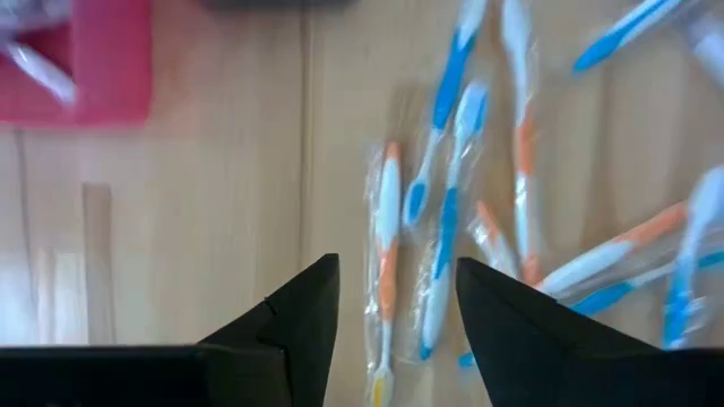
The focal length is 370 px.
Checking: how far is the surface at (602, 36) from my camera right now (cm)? It's about 20.9cm away.
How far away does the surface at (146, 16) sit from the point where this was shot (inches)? Roughly 9.5in.
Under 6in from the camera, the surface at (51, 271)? nope
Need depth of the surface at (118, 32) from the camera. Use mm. Approximately 235mm.
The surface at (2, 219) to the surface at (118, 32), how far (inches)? roughly 6.7in
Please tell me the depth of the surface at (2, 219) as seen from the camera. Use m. Maybe 0.271m.
